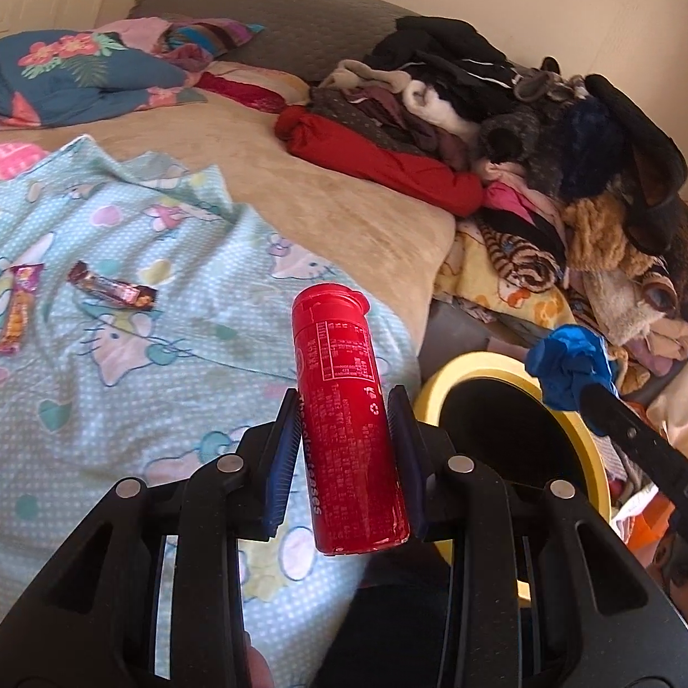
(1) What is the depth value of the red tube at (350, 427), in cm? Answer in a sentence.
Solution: The red tube at (350, 427) lies at roughly 10 cm from the camera.
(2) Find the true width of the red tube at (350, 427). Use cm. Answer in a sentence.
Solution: From the image, the width of the red tube at (350, 427) is estimated at 3 cm.
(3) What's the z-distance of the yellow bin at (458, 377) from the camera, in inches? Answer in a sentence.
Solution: Along the camera's viewing axis, the yellow bin at (458, 377) is 13 in out.
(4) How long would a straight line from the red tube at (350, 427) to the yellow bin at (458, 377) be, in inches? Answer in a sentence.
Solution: From the red tube at (350, 427) to the yellow bin at (458, 377) it is 10 in.
